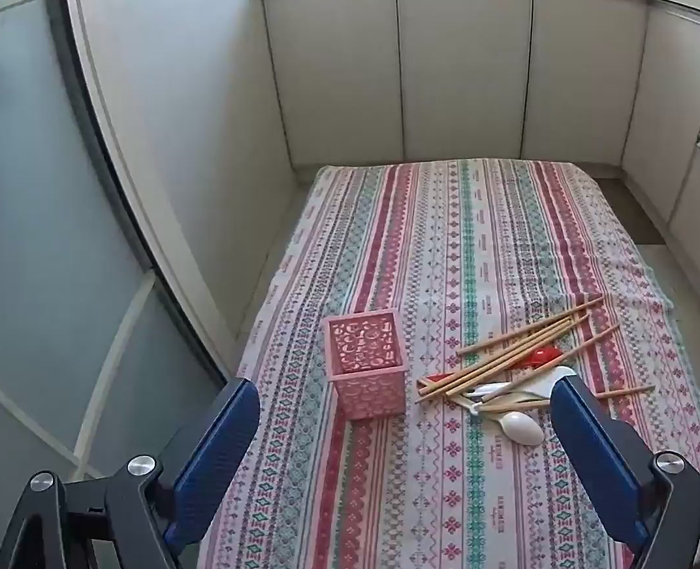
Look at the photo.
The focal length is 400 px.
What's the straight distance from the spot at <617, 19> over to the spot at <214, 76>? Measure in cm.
about 117.1 centimetres
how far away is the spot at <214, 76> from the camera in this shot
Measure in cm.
about 79.8 centimetres
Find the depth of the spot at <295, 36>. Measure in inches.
about 41.7 inches
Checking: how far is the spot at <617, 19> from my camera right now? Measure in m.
about 0.829 metres
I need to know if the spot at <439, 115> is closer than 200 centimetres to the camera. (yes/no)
yes
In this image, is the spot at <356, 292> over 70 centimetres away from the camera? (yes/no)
no
